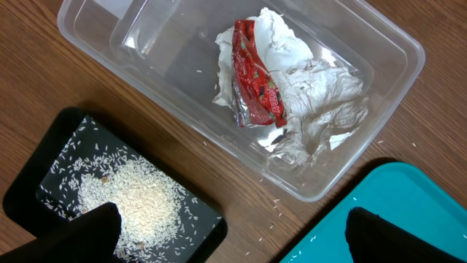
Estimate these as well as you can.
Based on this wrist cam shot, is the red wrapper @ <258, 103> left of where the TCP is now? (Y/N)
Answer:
N.
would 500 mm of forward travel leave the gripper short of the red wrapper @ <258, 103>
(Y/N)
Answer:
N.
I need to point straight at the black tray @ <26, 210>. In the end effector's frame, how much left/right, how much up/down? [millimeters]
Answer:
The gripper should go 307 mm left and 185 mm down.
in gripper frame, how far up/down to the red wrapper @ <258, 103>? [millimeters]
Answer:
It's 21 mm down in the gripper's frame.
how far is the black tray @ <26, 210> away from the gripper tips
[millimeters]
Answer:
Around 405 mm to the black tray @ <26, 210>.
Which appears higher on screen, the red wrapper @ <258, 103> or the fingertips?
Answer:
In the image, the red wrapper @ <258, 103> appears higher than the fingertips.
